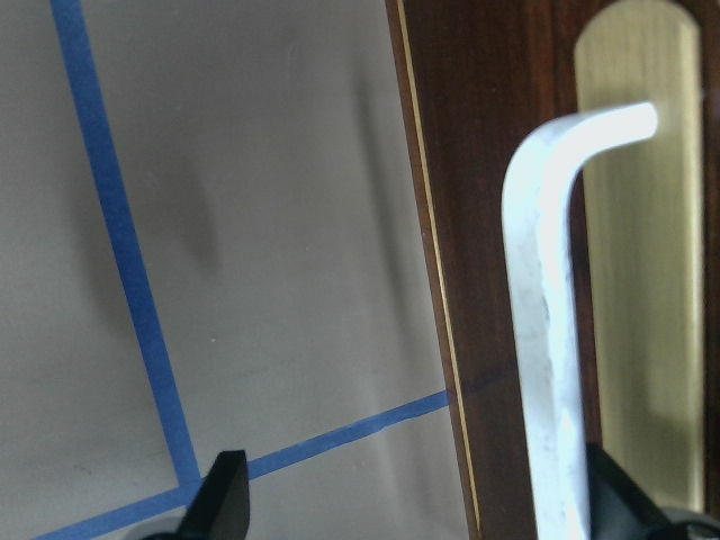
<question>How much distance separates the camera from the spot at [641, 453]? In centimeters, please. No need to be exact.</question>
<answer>about 16 cm</answer>
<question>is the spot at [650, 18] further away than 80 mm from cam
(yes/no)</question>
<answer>yes</answer>
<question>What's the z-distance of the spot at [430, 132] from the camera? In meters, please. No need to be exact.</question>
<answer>about 0.25 m</answer>
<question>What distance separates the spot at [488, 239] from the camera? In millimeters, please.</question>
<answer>about 232 mm</answer>
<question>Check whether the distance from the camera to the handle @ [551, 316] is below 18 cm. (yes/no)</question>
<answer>yes</answer>
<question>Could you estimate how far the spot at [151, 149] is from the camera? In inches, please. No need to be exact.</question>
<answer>about 9 in</answer>
